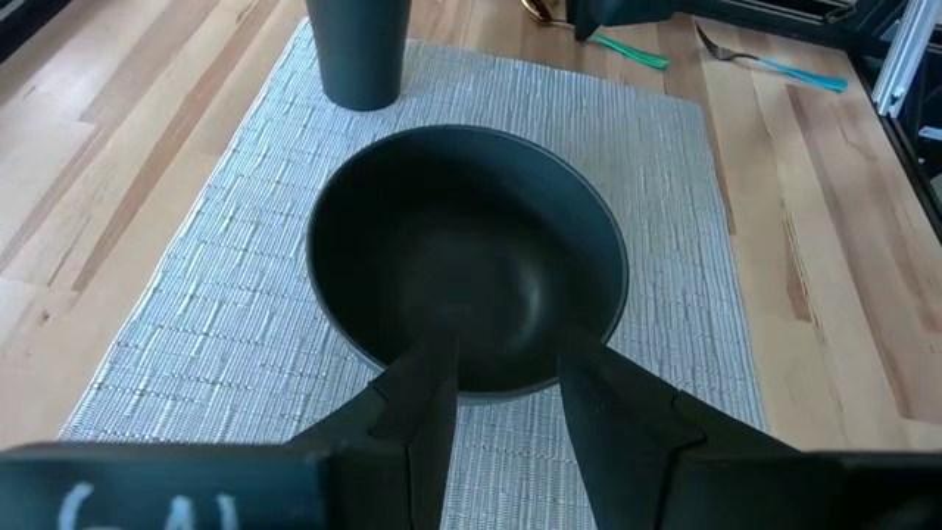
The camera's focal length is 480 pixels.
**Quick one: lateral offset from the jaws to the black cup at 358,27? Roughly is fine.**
left by 3 inches

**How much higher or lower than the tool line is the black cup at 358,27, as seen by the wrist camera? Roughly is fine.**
up by 4 inches

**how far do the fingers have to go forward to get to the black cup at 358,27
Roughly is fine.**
10 inches

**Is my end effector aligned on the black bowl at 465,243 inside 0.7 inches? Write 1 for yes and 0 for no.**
0

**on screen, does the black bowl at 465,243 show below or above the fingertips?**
above

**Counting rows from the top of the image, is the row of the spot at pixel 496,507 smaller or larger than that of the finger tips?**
larger

